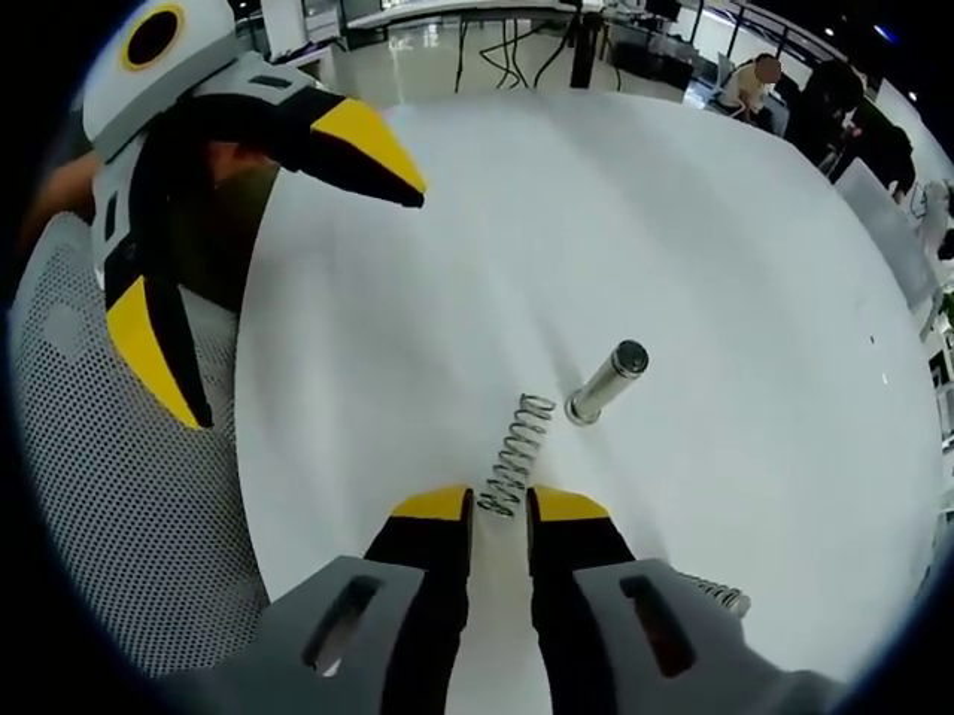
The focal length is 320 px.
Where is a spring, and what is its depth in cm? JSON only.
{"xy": [517, 455], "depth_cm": 13.1}
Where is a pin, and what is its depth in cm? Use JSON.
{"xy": [607, 382], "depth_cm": 9.7}
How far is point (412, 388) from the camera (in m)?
0.144
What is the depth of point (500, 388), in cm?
14.4
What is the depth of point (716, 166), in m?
0.257
